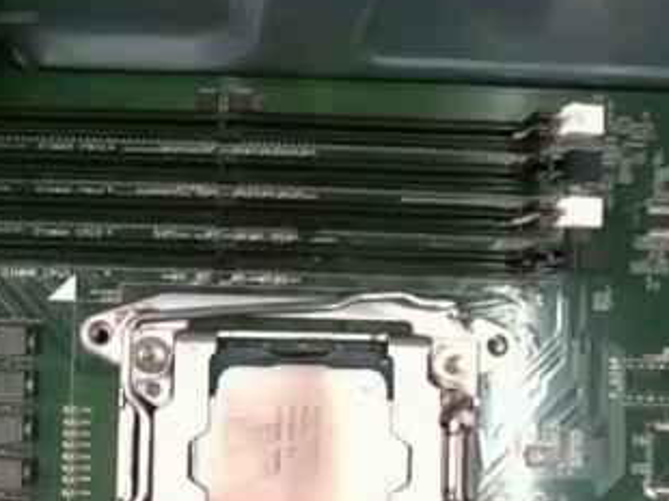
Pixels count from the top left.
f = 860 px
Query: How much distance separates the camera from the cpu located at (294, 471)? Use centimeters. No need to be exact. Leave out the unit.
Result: 19
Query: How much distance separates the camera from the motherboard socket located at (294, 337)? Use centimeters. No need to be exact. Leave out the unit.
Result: 20
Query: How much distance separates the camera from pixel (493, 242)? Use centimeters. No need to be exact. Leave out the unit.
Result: 21
